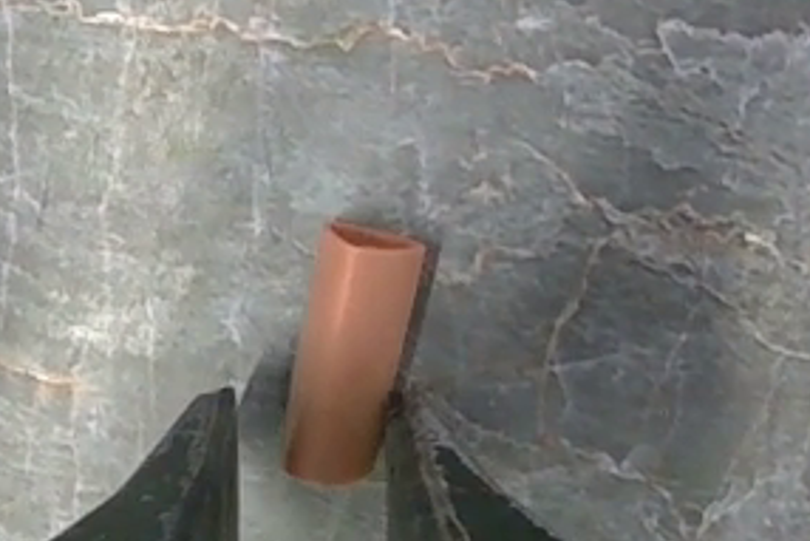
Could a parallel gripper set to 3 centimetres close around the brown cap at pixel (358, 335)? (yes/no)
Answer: yes
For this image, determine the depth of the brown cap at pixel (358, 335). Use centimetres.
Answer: 14.7 centimetres
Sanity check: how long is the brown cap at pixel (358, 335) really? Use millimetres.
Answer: 34 millimetres
